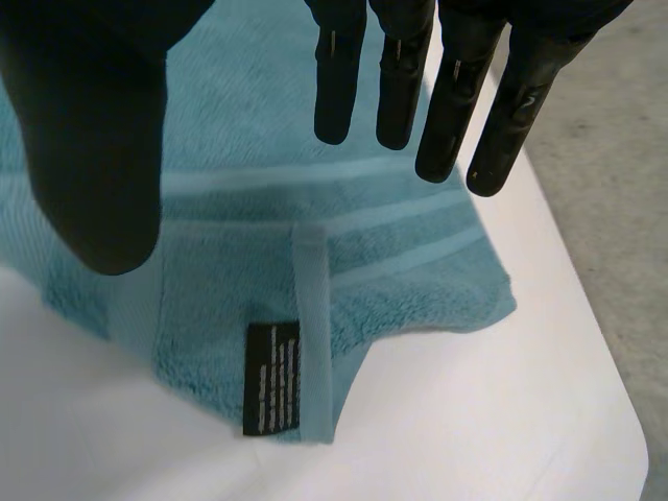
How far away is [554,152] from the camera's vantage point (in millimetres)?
574

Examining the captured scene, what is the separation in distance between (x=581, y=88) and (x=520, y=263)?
266 mm

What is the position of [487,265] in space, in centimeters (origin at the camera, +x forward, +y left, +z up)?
(40.7, -15.6, -1.8)

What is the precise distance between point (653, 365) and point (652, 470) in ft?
0.455

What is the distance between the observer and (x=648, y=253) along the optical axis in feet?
1.691

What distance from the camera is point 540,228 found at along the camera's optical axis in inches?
21.33

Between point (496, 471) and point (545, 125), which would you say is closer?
point (496, 471)

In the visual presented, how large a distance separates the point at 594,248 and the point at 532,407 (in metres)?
0.289

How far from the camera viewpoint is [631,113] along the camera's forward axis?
507mm

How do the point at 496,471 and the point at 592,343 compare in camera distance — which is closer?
the point at 496,471

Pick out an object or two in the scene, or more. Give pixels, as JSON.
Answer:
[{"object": "black label", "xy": [270, 378]}]

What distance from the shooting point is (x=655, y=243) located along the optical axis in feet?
1.670

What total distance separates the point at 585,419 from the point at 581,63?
44.3 centimetres

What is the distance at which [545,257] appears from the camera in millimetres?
522

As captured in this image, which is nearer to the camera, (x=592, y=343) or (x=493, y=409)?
(x=493, y=409)

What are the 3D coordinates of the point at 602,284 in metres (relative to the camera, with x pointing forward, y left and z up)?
(0.557, -0.372, -0.051)

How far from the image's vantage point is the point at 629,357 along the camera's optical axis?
547 millimetres

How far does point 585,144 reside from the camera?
21.51 inches
